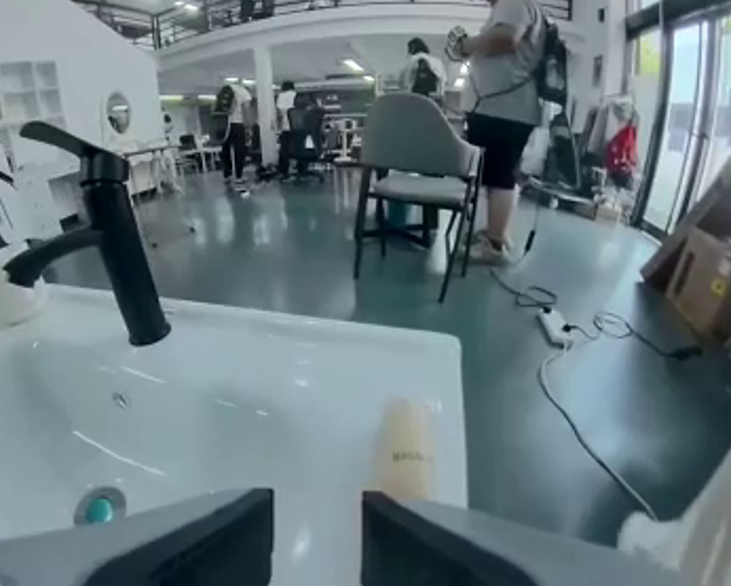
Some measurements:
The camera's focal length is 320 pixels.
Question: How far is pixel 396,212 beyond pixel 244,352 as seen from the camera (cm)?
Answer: About 218.6 cm

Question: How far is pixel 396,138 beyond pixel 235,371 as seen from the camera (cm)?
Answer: About 89.7 cm

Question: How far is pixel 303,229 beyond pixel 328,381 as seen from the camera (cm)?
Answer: About 205.2 cm

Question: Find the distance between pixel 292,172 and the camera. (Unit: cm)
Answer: About 505.7 cm

